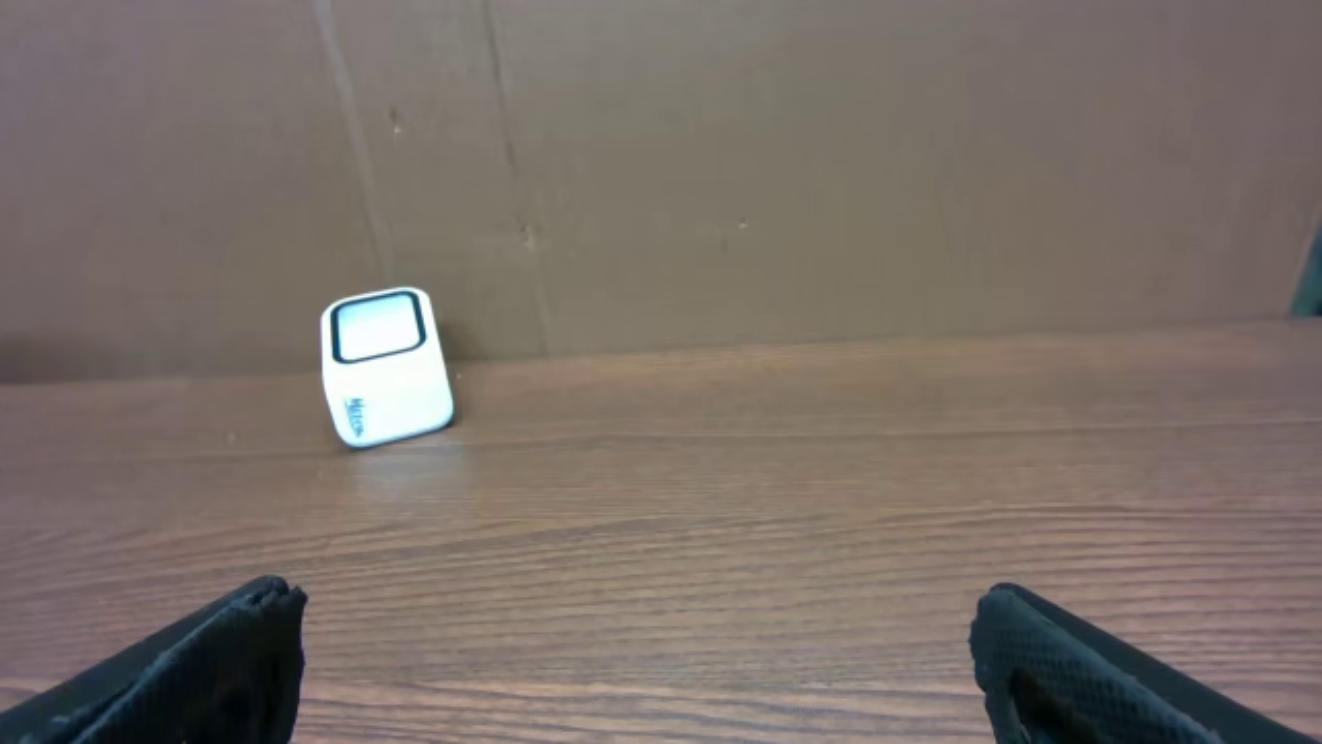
The scanner at [389, 366] is roughly 8.9 cm across.
From where the picture was taken, the scanner at [389, 366] is about 51.4 cm away.
